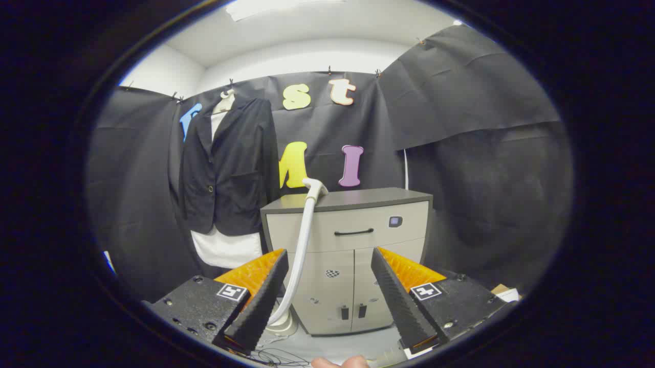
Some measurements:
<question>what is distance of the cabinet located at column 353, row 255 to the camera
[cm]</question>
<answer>45.4</answer>
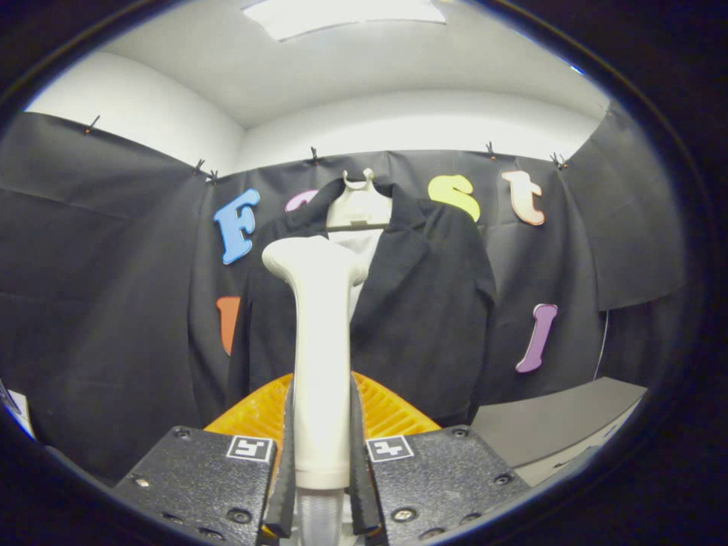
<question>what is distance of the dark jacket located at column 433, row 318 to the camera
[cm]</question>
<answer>32.2</answer>
